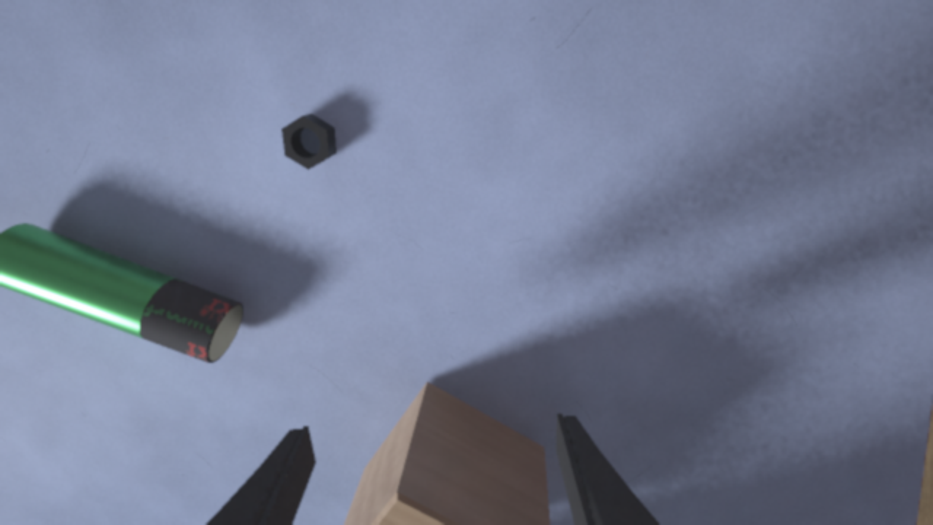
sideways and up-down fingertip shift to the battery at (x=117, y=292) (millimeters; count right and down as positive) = (-96, -31)
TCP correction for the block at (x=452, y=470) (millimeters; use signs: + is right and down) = (+5, +16)
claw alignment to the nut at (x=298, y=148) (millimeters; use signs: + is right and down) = (-39, -72)
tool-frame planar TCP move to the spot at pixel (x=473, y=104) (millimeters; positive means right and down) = (+11, -84)
